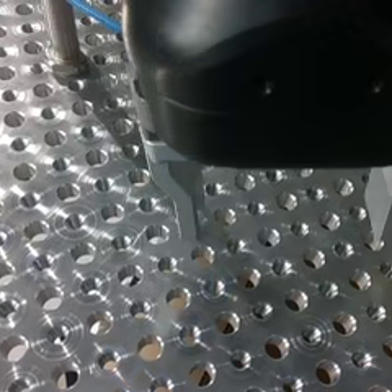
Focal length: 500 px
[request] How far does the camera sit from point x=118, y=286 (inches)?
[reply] Looks like 7.3 inches.
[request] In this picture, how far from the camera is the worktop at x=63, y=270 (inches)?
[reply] Maybe 7.4 inches.
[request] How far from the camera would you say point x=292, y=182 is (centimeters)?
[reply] Its depth is about 21.6 centimeters.
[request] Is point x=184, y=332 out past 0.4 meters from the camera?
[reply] no
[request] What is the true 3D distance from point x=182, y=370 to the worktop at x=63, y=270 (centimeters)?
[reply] Roughly 5.7 centimeters in a straight line.
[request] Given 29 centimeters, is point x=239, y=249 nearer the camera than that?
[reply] yes
